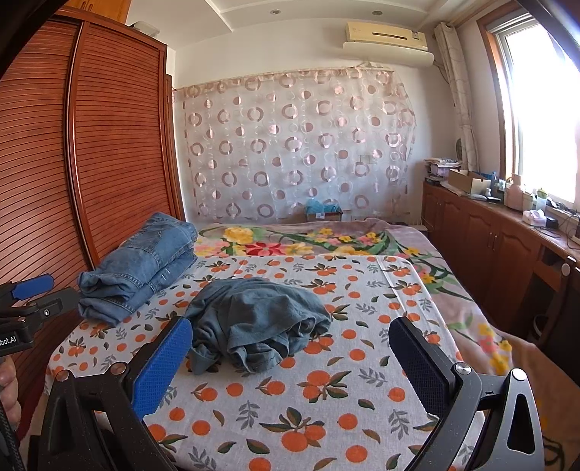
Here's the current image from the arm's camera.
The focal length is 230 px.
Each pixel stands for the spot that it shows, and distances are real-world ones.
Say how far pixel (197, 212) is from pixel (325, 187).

137.3 centimetres

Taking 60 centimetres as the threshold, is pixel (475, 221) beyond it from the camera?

yes

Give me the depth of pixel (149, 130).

109.0 centimetres

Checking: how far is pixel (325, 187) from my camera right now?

219.9 centimetres

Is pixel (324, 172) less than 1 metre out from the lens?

no

